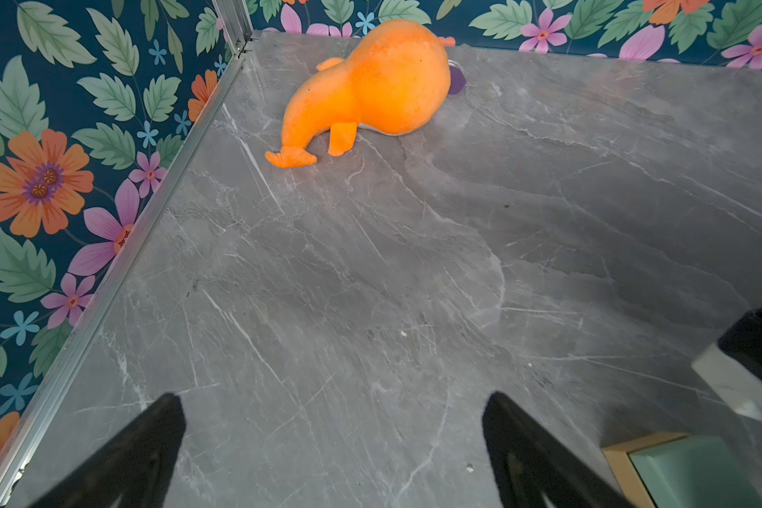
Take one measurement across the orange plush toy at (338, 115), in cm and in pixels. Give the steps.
Actual size ≈ 22.5 cm
Edge pixels: (269, 161), (443, 47)
Apparent size = √((443 - 269)² + (161 - 47)²) = 208 px
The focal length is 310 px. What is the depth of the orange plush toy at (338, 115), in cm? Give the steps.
Depth = focal length · actual size / apparent size = 310 · 22.5 / 208 = 33.5 cm
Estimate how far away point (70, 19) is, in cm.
31.1
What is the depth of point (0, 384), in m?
0.31
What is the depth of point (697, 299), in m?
0.28
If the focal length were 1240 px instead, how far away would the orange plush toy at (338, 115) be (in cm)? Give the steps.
Depth = focal length · actual size / apparent size = 1240 · 22.5 / 208 = 134.1 cm
